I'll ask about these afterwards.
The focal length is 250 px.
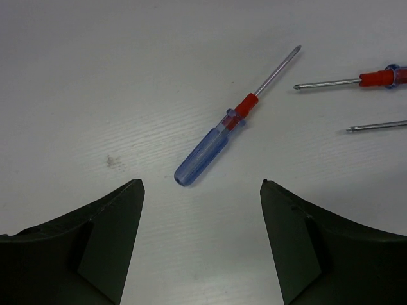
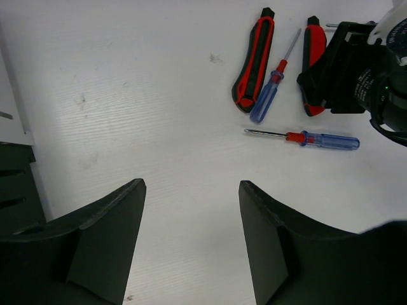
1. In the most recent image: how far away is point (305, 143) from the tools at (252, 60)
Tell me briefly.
They're about 14.3 cm apart.
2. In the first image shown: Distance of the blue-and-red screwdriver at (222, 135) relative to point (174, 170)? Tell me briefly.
Looks like 5.7 cm.
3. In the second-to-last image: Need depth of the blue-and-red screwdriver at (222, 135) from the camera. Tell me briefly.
Roughly 22.3 cm.
